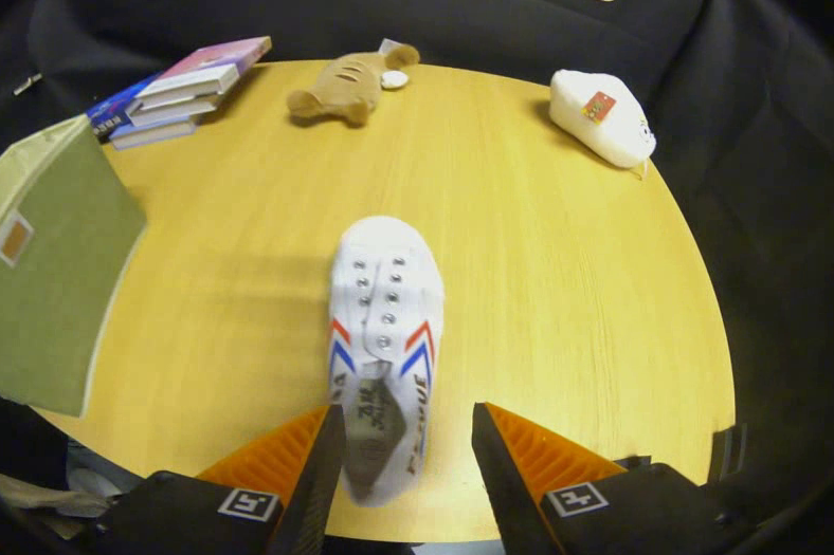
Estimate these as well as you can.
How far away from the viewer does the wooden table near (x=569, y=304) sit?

It's roughly 29.3 cm from the lens.

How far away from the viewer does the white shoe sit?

It's roughly 22.4 cm from the lens.

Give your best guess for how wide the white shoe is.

Around 6.9 cm, I'd say.

